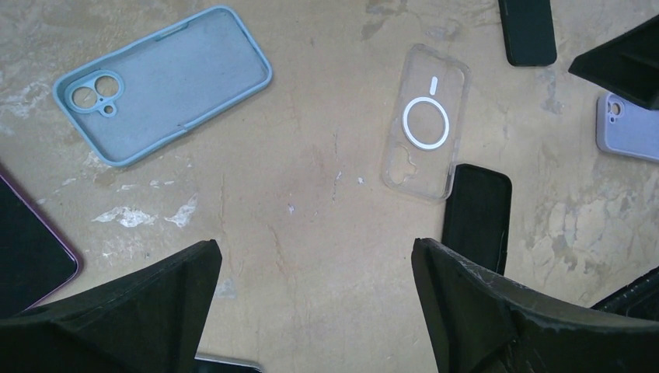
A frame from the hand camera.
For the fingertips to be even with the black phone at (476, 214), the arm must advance 13.6 centimetres.
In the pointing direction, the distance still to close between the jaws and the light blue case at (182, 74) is 17.0 centimetres.
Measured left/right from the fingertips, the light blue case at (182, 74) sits 11.6 centimetres left.
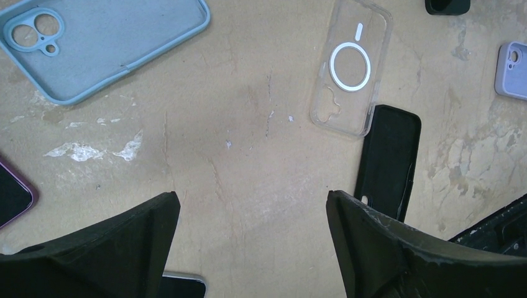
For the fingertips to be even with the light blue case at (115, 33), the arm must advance 14.1 centimetres.
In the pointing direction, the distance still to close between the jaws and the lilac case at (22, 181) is 4.0 centimetres.
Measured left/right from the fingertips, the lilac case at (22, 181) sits 18.3 centimetres left.
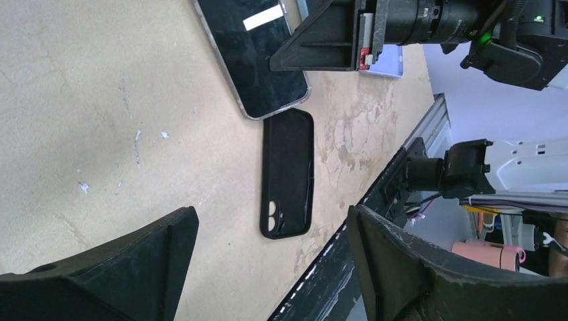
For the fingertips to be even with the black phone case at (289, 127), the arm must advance 18.2 centimetres.
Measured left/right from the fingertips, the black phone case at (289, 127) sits 0.9 centimetres right.
